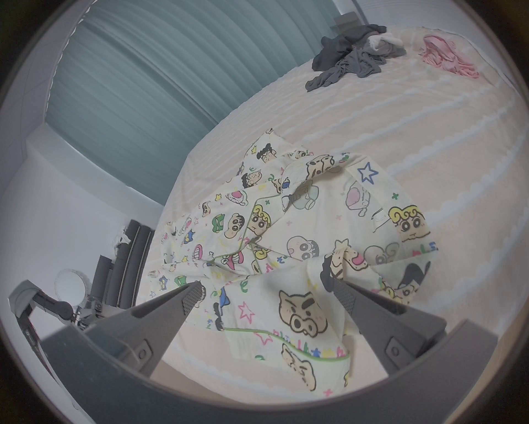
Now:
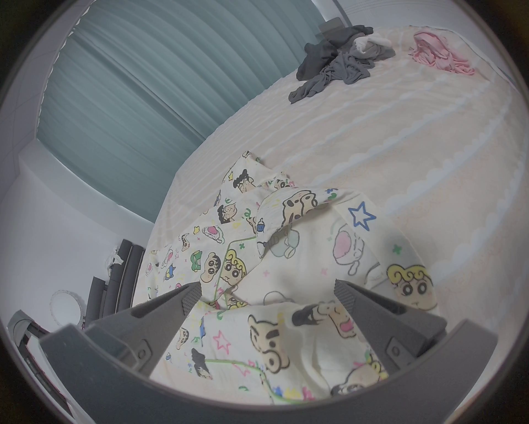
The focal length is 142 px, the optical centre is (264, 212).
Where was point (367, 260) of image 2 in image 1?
[373, 207]
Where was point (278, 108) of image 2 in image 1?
[294, 95]
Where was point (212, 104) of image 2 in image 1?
[226, 89]
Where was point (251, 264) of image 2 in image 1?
[275, 217]
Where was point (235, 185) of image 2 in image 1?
[259, 157]
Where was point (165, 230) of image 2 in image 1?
[180, 205]
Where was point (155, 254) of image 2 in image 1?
[171, 225]
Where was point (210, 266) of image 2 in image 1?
[234, 224]
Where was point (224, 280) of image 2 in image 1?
[250, 230]
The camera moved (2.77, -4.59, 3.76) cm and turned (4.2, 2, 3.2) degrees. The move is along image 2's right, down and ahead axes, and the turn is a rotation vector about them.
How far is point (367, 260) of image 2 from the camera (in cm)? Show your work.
In image 1: (373, 207)
Lens distortion: too large to triangulate
Depth by eye ~ 10.7 cm
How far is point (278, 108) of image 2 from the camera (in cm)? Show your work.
In image 1: (294, 95)
Lens distortion: too large to triangulate
Depth by eye ~ 44.4 cm
